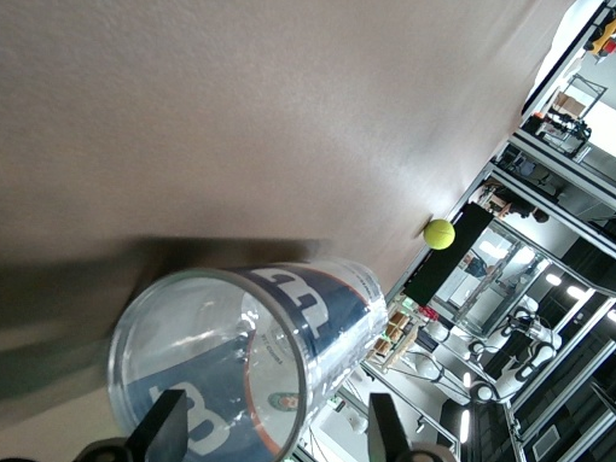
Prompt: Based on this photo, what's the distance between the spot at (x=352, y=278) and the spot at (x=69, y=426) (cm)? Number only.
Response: 14.6

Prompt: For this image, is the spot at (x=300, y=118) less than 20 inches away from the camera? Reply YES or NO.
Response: YES

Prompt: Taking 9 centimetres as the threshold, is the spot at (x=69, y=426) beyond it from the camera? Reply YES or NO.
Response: YES

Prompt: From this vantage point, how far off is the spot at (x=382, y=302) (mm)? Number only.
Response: 269

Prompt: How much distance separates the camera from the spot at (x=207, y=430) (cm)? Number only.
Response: 17.2

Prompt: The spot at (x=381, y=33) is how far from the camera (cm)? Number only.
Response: 20.6

